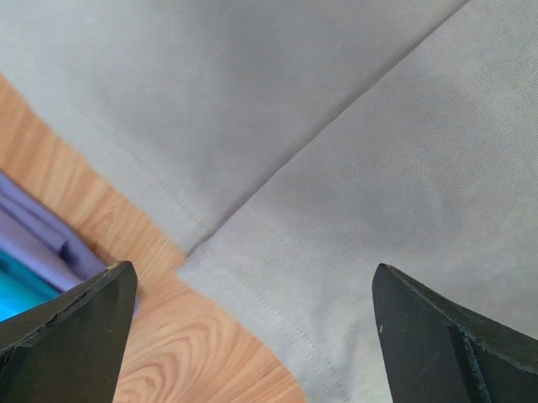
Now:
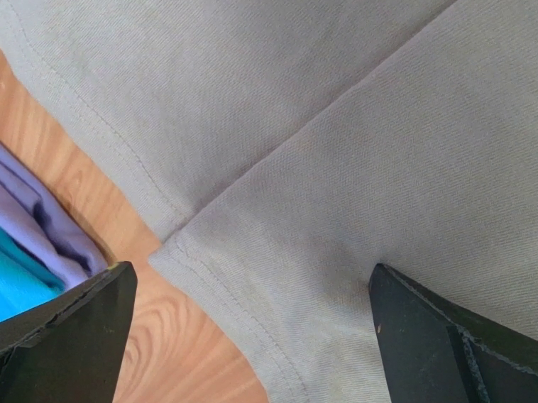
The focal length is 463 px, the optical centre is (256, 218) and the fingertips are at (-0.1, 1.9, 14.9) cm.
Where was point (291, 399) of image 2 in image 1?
[322, 383]
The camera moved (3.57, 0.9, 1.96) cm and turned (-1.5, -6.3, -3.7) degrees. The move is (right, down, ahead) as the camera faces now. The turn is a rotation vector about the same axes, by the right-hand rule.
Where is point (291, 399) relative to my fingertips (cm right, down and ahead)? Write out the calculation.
Match in image 1: (322, 383)
Lens distortion: small
Corrected for the turn = (322, 383) rotated by (1.5, 6.3, 3.7) degrees = (363, 378)
Parallax in x = 363 - 291 = 72 px
Pixels from centre = 363 - 256 = 107 px
Depth = (focal length × move right - pixels from centre × move ahead) / parallax = (463 × 3.57 - 107 × 1.96) / 72 = (1652.91 - 209.72) / 72 = 1443.19 / 72 = 20.0 cm
Right of the camera = (x - centre x) × depth / focal length = (291 - 256) × 20.0 / 463 = 1.5 cm
Down from the camera = (y - centre y) × depth / focal length = (399 - 218) × 20.0 / 463 = 7.8 cm
From the fingertips = (right, down, depth) - fingertips = (1.5, 7.8, 20.0) - (-0.1, 1.9, 14.9) = (1.6, 5.9, 5.1) cm
Would the fingertips close on that exact spot? no
